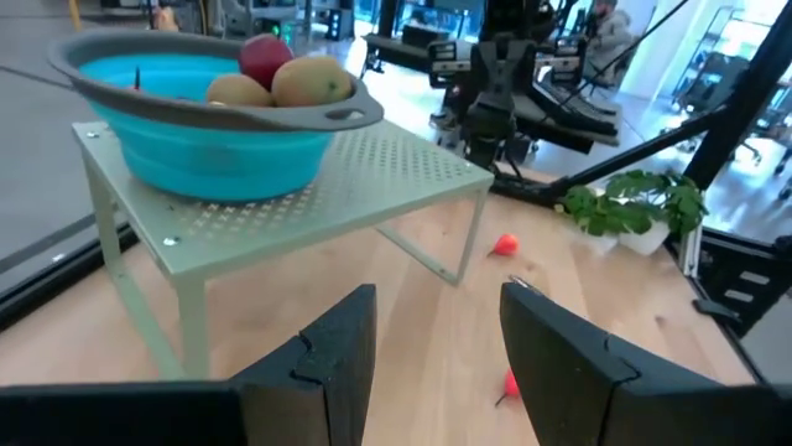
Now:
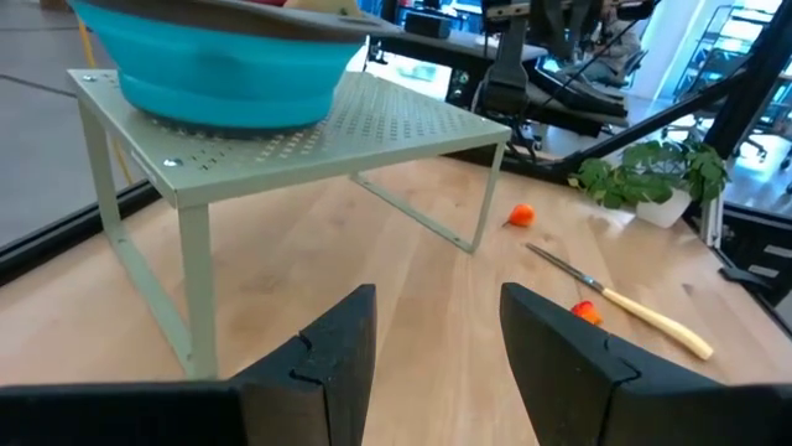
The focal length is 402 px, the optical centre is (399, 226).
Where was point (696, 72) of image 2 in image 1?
[695, 73]
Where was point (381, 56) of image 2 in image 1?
[379, 65]
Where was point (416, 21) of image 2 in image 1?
[413, 34]
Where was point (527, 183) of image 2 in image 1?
[515, 206]
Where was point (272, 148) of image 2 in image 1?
[264, 215]
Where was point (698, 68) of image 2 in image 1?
[698, 69]
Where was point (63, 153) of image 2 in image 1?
[60, 146]
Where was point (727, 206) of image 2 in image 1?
[706, 232]
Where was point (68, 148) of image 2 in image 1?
[65, 141]
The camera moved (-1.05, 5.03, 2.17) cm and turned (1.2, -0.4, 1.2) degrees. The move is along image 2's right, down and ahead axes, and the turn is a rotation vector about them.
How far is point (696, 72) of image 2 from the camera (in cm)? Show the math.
Match in image 1: (695, 73)
Lens distortion: small
Corrected for the turn = (695, 73) rotated by (-1.2, 0.4, -1.2) degrees = (694, 76)
Disparity in y = 76 − 72 = 4 px, too small to triangulate
Depth by eye ≈ 455.2 cm
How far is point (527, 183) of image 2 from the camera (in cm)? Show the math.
Match in image 1: (515, 206)
Lens distortion: small
Corrected for the turn = (515, 206) rotated by (-1.2, 0.4, -1.2) degrees = (518, 212)
Disparity in y = 212 − 183 = 29 px
Pixels from centre = 212 − 226 = -14 px
Depth = (focal length × move down − pixels from centre × move ahead) ÷ disparity = (402 × 5.03 − (-14) × 2.17) ÷ 29 = (2022.06 − (-30.38)) ÷ 29 = 2052.44 ÷ 29 = 70.8 cm
